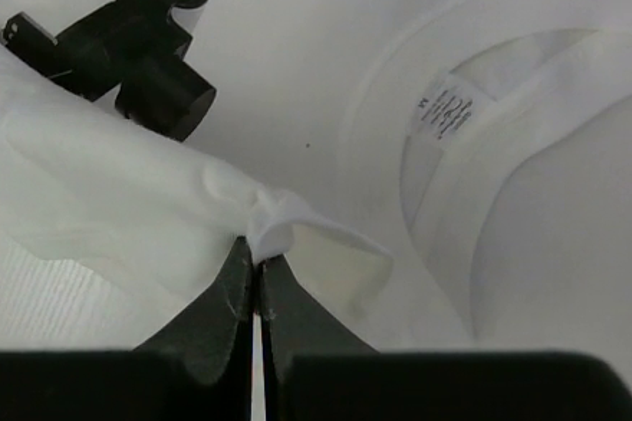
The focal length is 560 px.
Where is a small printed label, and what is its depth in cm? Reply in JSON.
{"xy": [448, 105], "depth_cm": 24.2}
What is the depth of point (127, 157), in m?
0.17
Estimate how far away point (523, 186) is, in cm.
23.8
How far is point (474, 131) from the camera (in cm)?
24.0
